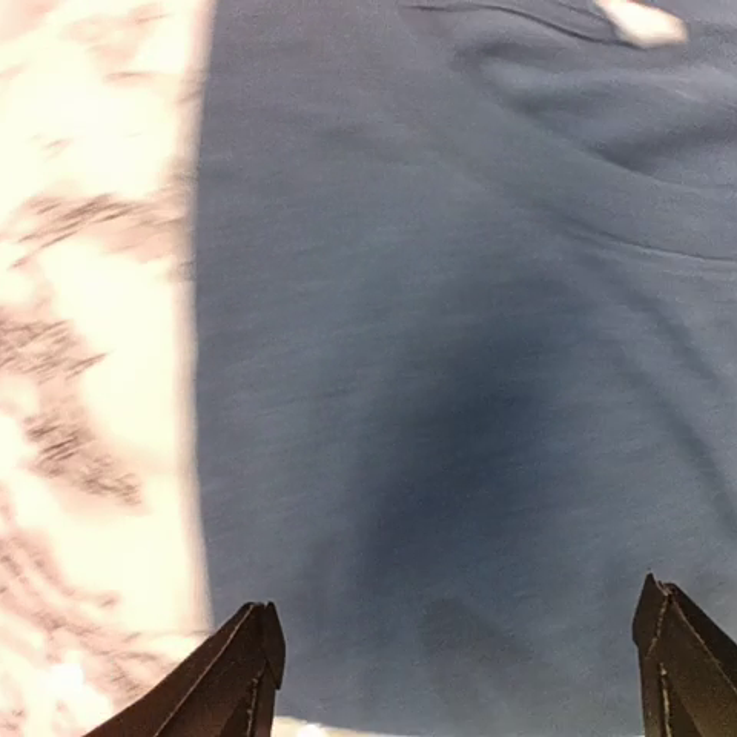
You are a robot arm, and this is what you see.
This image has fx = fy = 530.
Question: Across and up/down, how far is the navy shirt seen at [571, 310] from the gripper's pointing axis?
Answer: Shift 3.6 centimetres right and 3.7 centimetres up.

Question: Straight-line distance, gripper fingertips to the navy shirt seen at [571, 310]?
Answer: The navy shirt is 9.2 centimetres away.

